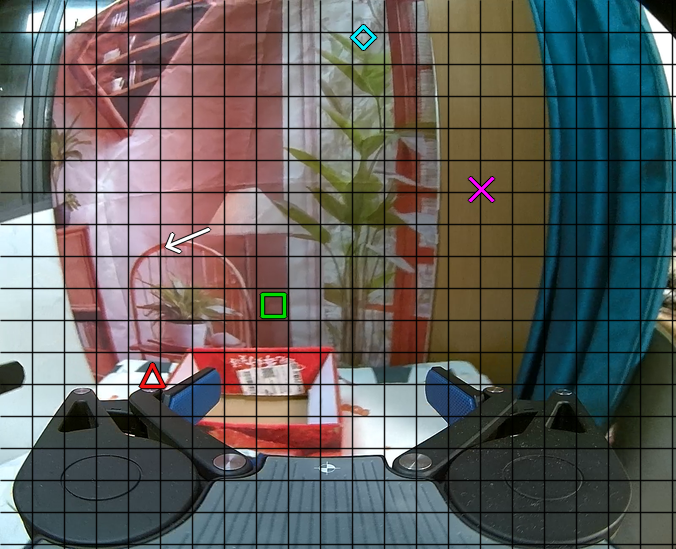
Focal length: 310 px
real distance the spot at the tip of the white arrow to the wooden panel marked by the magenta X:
846 mm
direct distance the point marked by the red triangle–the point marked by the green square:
392 mm
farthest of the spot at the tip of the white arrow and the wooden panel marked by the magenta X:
the spot at the tip of the white arrow
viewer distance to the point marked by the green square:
866 mm
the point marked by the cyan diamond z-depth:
609 mm
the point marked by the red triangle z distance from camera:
736 mm
